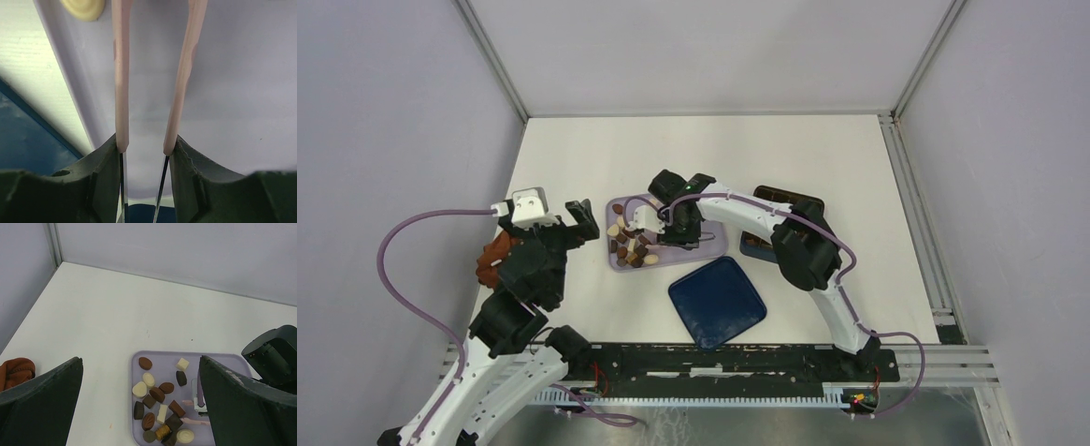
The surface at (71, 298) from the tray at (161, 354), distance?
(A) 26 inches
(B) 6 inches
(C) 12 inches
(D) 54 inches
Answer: (C)
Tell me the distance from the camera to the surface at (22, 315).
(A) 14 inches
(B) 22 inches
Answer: (B)
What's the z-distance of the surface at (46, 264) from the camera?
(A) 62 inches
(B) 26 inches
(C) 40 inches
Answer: (B)
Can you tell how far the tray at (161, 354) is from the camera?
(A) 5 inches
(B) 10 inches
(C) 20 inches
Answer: (C)
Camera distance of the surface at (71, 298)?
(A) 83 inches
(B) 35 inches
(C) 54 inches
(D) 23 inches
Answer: (D)
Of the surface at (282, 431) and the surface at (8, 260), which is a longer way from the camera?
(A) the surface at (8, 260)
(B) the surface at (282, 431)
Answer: (A)
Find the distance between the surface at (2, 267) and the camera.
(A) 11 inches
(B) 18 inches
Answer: (B)
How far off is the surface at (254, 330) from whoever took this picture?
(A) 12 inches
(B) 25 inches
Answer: (B)
